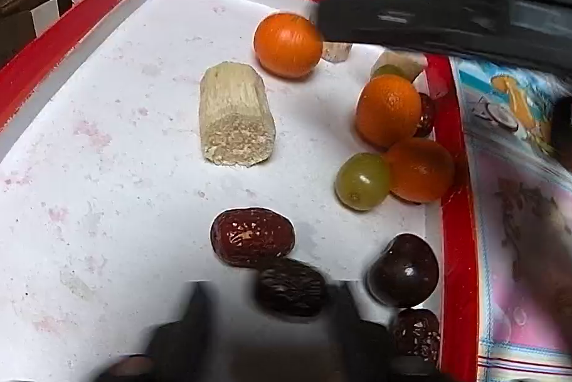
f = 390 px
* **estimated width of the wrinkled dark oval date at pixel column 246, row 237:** 2.1 centimeters
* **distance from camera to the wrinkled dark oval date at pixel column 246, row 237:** 13.1 centimeters
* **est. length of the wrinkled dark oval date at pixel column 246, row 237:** 3.0 centimeters
